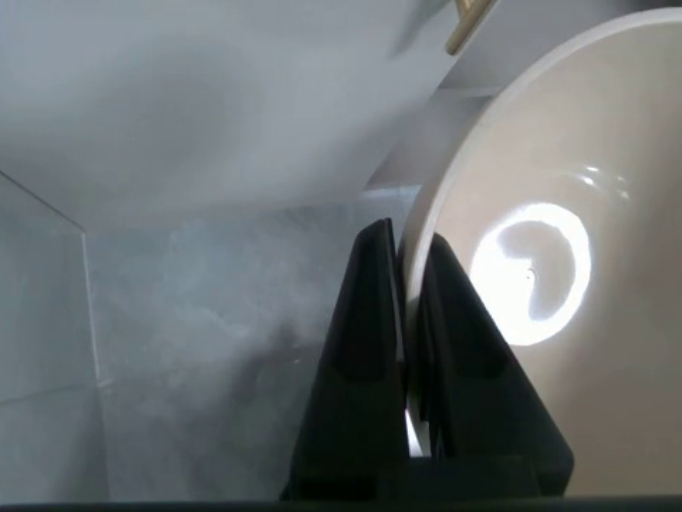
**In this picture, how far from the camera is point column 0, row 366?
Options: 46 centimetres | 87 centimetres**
46 centimetres

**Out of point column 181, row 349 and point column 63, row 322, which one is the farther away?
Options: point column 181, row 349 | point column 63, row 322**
point column 181, row 349

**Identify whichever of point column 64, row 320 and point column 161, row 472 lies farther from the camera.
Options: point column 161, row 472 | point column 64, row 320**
point column 161, row 472

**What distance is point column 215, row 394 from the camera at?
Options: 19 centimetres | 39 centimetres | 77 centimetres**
77 centimetres

